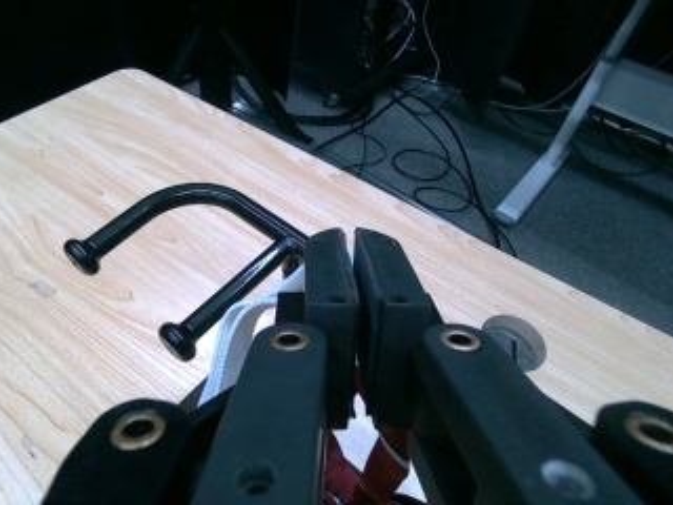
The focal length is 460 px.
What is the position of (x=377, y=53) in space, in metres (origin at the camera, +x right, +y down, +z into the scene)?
(0.147, -0.727, 1.678)

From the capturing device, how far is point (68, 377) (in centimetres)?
30.4

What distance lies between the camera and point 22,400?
11.42 inches

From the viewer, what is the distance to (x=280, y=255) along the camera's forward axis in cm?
14.0

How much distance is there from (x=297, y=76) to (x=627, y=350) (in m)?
1.510

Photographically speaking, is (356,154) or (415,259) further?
(356,154)

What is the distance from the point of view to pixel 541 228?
1391 mm

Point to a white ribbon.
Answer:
(234, 333)

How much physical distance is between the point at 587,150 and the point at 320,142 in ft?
3.138

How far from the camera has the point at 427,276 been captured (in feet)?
1.291

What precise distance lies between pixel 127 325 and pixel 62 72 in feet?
3.779

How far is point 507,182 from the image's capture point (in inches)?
59.88

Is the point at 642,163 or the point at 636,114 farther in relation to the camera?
the point at 642,163

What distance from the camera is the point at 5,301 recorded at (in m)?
0.337

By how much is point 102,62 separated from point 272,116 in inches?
20.74

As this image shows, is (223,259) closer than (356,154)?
Yes

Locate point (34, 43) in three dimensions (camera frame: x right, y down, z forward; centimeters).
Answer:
(-74.8, -51.9, 108.3)

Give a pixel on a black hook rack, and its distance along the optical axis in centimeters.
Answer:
[192,194], 16.2 centimeters

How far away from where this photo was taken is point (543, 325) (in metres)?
0.373
